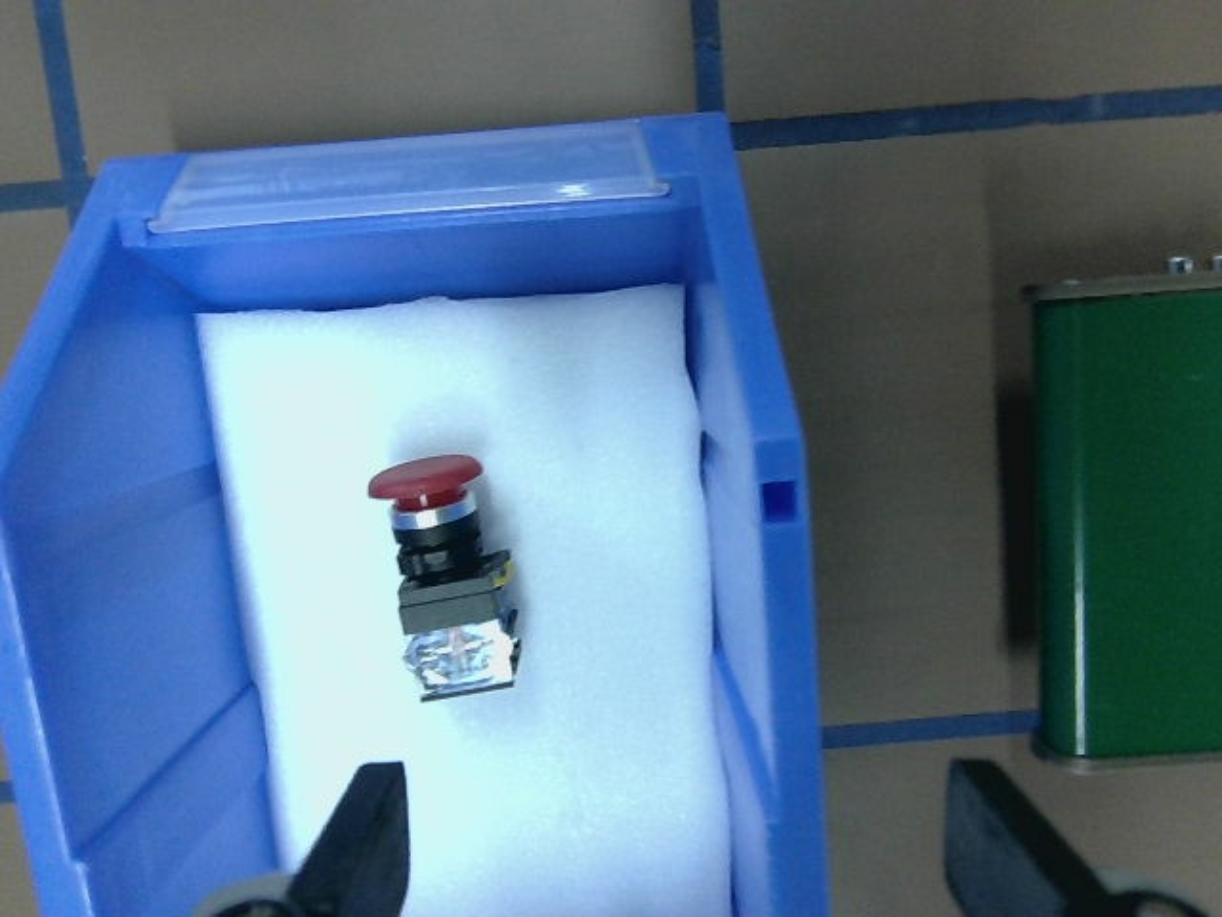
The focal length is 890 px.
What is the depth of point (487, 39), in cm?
32.1
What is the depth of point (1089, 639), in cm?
28.2
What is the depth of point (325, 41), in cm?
32.1
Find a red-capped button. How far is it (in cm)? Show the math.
Pixel: (430, 482)
Edge pixels: (369, 495), (479, 473)
Size in the image = √((479 − 369)² + (495 − 473)²) = 112 px
True size ≈ 3.6 cm
Distance from the camera = focal length × true size / size in the image = 890 × 3.6 / 112 = 28.6 cm
